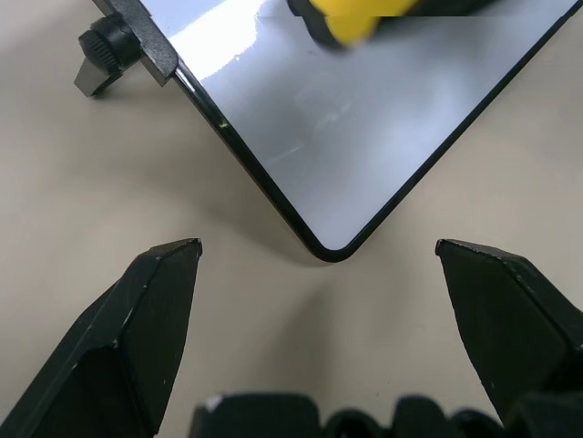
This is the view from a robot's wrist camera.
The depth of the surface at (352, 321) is 13.3 cm.
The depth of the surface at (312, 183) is 12.8 cm.
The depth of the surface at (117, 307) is 6.3 cm.
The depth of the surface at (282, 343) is 12.9 cm.
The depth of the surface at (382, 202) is 13.7 cm.
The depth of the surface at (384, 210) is 13.7 cm.
